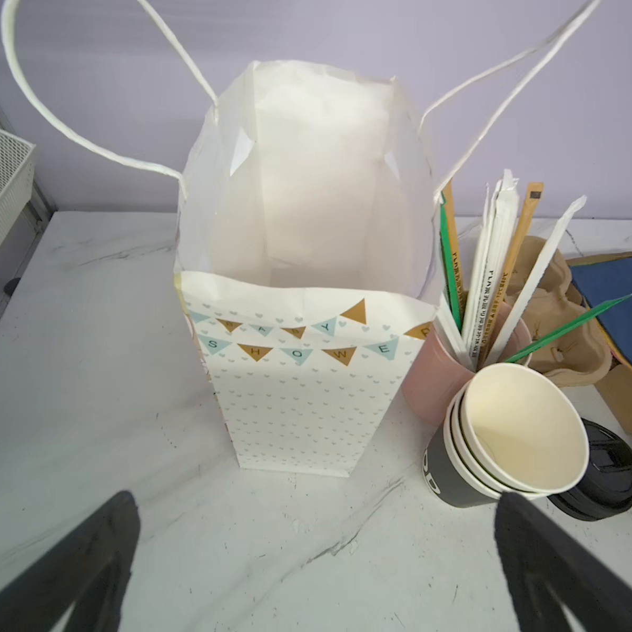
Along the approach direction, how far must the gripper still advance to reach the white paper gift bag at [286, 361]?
95 mm.
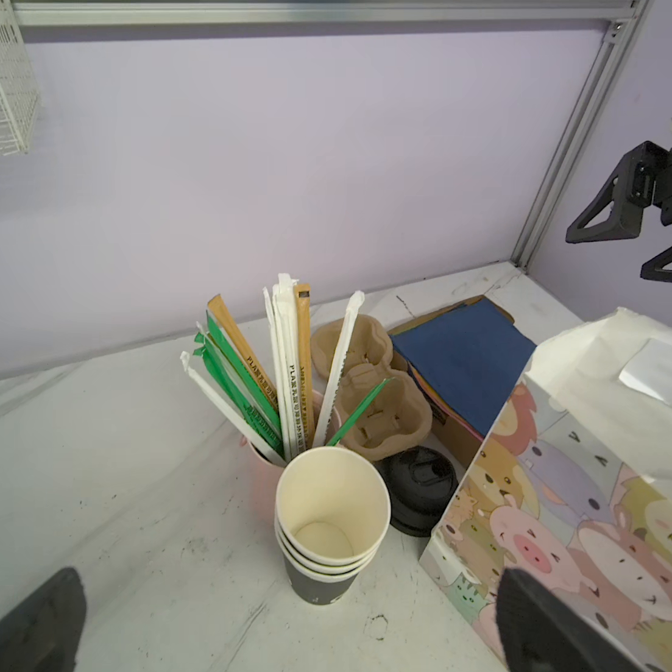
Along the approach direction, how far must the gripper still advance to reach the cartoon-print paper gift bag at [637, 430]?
192 mm.
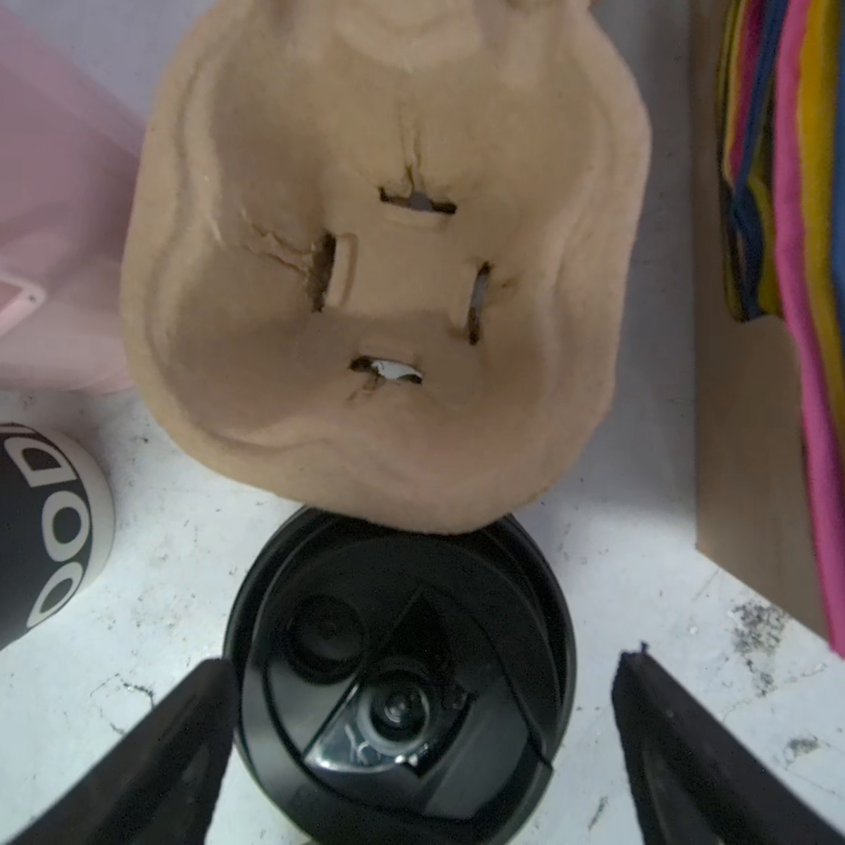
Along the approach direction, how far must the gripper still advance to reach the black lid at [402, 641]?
14 mm.
